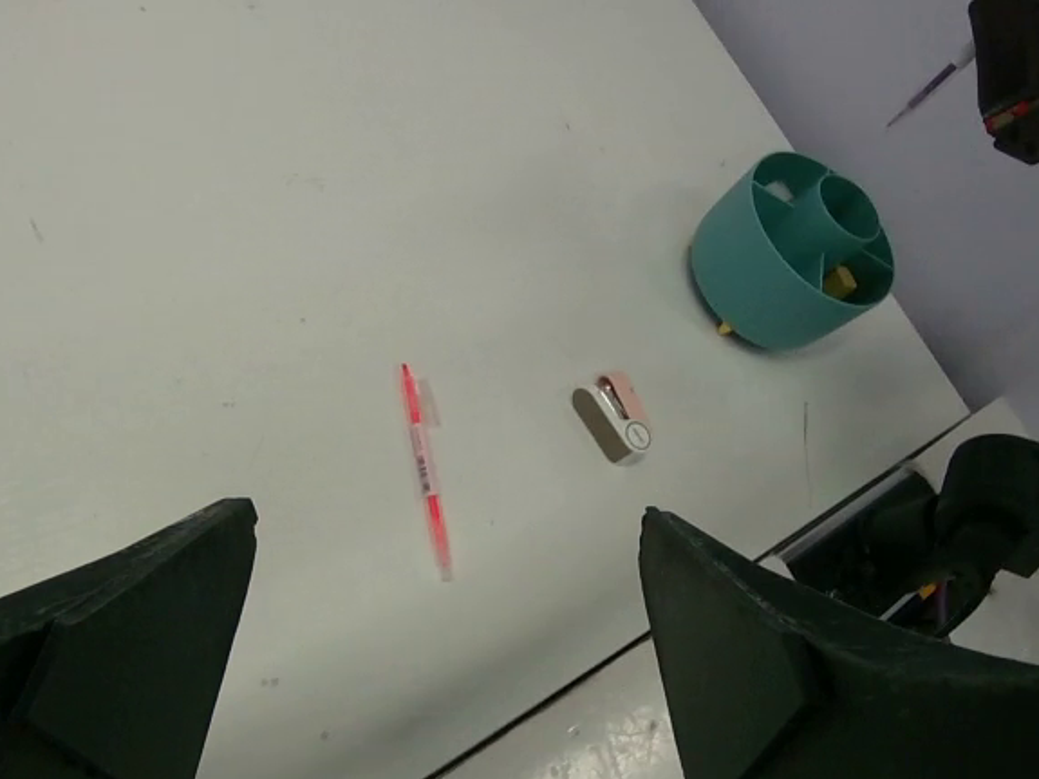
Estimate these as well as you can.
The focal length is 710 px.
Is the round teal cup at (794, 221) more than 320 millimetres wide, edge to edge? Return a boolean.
false

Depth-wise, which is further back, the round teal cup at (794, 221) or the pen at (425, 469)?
the round teal cup

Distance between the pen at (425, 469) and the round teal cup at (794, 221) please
~34.8 centimetres

